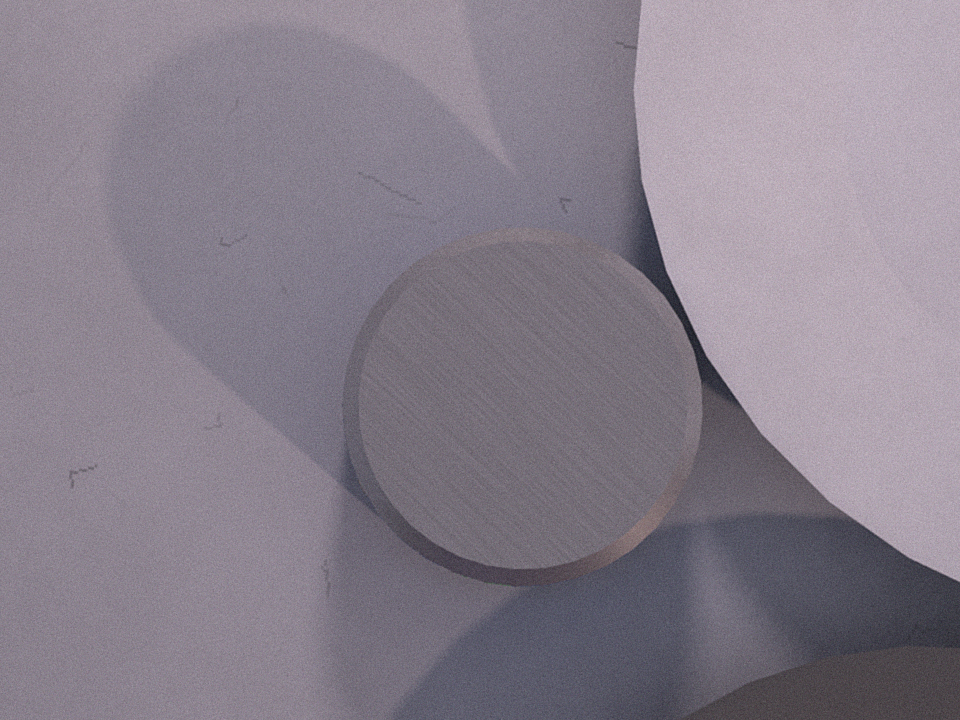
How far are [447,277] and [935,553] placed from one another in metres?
0.133

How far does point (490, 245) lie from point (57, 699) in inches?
6.15

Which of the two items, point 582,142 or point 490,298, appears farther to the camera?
point 582,142

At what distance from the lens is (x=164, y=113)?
46.4 centimetres

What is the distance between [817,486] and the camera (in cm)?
42.9

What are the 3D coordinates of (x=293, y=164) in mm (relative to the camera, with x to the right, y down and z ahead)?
(-48, -50, 462)

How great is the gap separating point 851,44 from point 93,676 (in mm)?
250

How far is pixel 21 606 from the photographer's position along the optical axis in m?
0.450

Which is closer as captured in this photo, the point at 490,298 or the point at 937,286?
the point at 490,298

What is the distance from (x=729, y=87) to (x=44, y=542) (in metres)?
0.206

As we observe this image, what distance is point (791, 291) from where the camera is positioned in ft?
1.462

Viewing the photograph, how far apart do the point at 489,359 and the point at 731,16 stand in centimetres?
10.9

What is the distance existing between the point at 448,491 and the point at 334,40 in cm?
12.6

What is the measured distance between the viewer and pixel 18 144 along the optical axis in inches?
18.22

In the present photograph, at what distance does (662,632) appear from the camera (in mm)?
450

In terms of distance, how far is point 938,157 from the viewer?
45.9 centimetres

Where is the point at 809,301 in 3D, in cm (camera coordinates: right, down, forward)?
(8.2, -1.5, 44.7)

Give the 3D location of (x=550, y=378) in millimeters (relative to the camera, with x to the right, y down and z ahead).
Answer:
(16, 4, 421)

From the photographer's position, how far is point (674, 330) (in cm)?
42.4

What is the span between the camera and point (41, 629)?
0.449m
